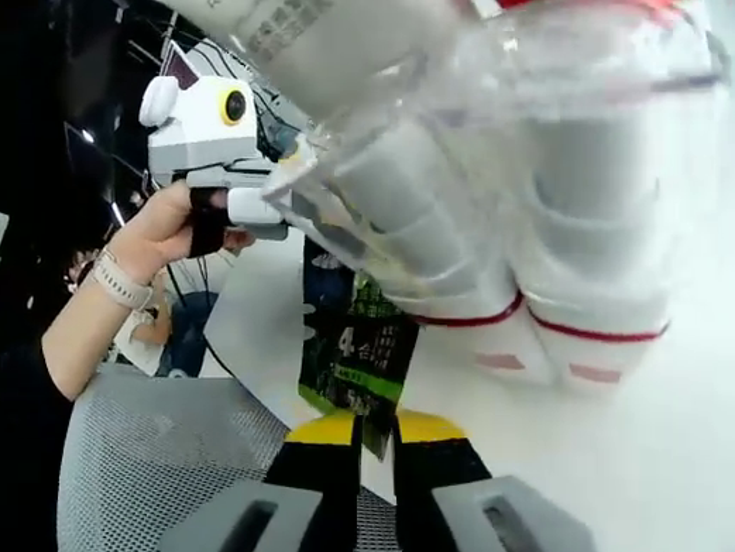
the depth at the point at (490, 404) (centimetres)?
11.2 centimetres, roughly.

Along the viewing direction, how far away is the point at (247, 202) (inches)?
Depth: 5.9 inches.

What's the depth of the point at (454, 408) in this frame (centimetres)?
I'd estimate 12.2 centimetres.

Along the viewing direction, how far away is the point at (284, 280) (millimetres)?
I'd estimate 302 millimetres.

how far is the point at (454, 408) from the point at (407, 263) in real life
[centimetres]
About 10.4 centimetres, straight-line.

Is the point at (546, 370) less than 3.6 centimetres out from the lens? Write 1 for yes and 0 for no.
0

